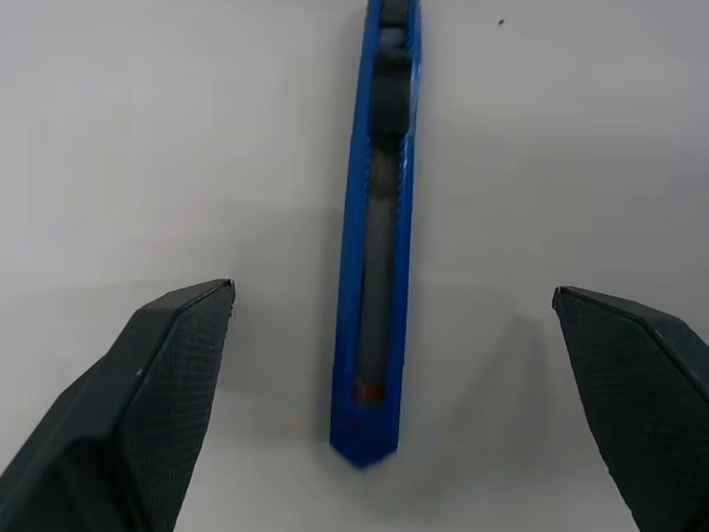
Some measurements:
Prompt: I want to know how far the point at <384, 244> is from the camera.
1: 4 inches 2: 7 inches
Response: 1

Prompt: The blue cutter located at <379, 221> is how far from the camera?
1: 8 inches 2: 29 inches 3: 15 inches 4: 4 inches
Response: 4

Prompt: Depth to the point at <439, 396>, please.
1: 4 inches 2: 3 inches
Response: 1

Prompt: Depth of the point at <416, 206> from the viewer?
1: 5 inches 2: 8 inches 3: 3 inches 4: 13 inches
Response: 1

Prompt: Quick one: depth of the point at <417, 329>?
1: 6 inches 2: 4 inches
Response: 2

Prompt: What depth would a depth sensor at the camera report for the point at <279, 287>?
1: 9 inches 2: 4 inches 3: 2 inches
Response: 2

